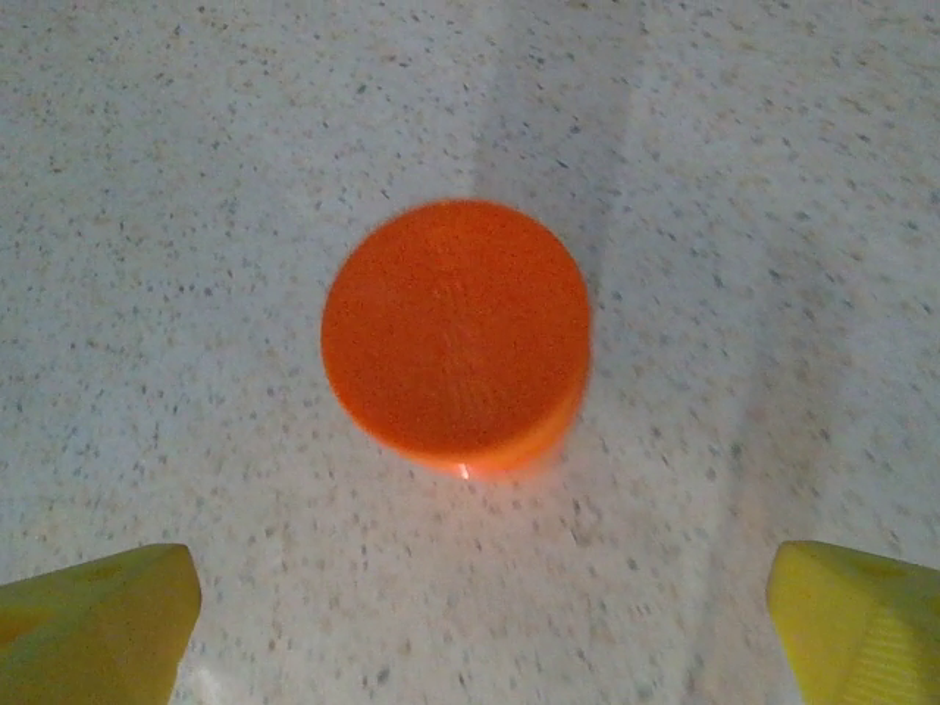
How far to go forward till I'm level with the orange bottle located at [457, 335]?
2.7 centimetres
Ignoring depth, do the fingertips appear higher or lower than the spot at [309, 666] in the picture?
higher
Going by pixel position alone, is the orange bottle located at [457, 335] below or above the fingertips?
above
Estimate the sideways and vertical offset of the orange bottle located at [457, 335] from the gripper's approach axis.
left 0.4 centimetres; up 3.0 centimetres
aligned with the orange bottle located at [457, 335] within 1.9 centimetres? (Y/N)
N
